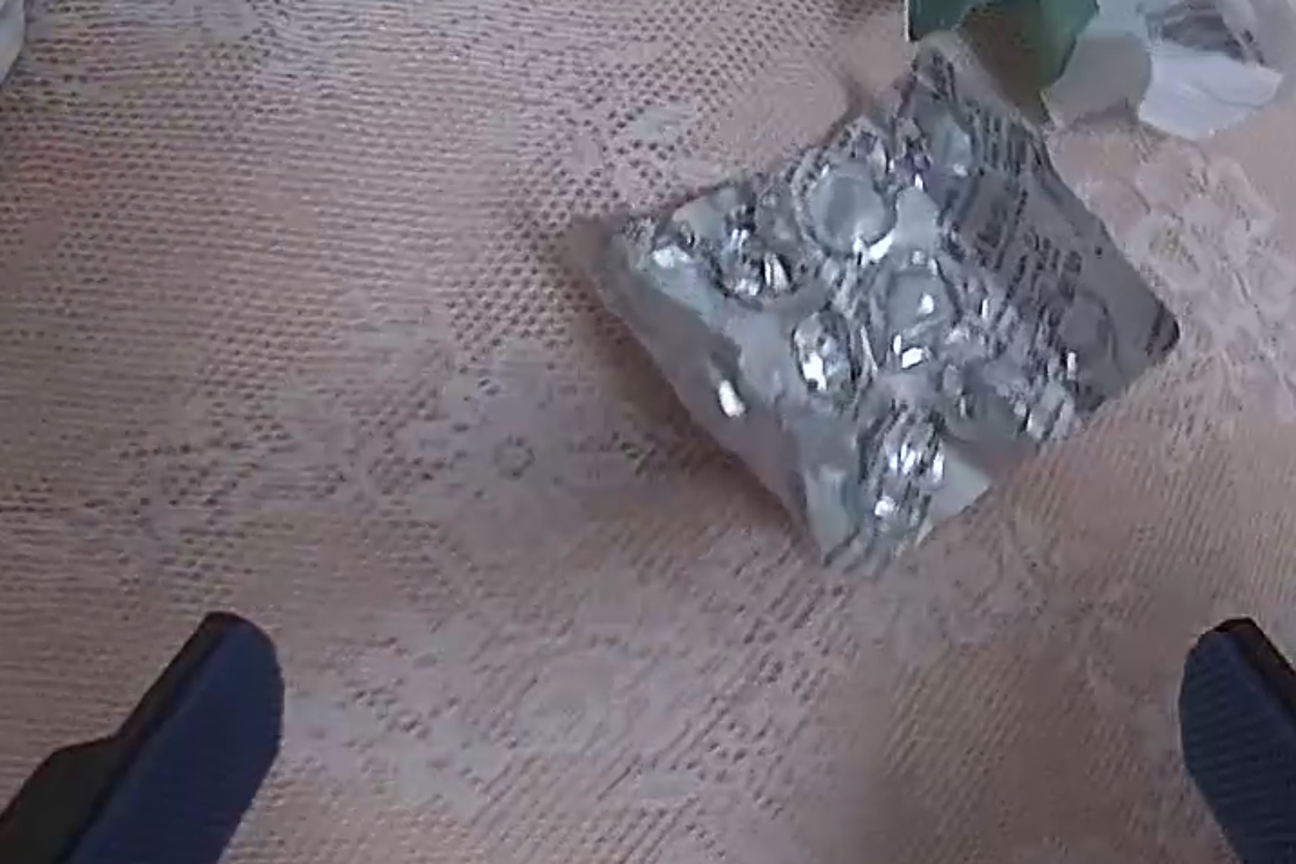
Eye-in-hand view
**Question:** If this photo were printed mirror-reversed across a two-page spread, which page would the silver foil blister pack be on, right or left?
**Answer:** left

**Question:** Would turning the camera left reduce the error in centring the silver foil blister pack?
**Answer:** no

